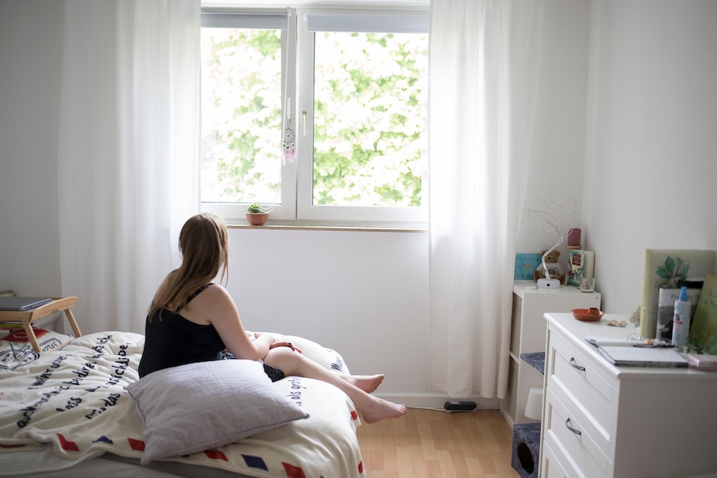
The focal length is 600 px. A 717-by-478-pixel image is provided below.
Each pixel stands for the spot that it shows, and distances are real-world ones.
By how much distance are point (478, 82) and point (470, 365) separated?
1423 millimetres

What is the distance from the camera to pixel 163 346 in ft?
6.58

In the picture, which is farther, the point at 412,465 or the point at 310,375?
the point at 412,465

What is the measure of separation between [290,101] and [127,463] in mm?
2088

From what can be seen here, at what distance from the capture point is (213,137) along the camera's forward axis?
3268 millimetres

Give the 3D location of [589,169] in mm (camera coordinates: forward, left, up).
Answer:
(3018, -1155, 350)

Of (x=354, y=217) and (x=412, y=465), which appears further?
(x=354, y=217)

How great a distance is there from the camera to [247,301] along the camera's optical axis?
10.7 feet

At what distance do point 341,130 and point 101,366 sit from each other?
1696 mm

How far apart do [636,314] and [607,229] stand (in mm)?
742

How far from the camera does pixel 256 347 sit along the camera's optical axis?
2182mm

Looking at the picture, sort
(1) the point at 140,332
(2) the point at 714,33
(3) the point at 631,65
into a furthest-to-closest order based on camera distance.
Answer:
(1) the point at 140,332, (3) the point at 631,65, (2) the point at 714,33

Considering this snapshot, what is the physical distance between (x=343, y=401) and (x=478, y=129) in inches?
63.0

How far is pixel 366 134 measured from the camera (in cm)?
325

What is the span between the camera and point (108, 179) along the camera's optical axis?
3.10 metres

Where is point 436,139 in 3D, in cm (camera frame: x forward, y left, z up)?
(299, -39, 49)

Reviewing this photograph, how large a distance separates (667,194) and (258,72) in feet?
6.83

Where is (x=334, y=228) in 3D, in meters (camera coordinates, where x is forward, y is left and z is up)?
(3.17, 0.12, 0.06)

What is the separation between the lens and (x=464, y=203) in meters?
3.00

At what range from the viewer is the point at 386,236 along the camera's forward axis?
320 centimetres

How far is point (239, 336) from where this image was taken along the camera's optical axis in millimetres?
2072

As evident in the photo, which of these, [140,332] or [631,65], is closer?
[631,65]

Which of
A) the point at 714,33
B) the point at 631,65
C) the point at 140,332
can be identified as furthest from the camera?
the point at 140,332
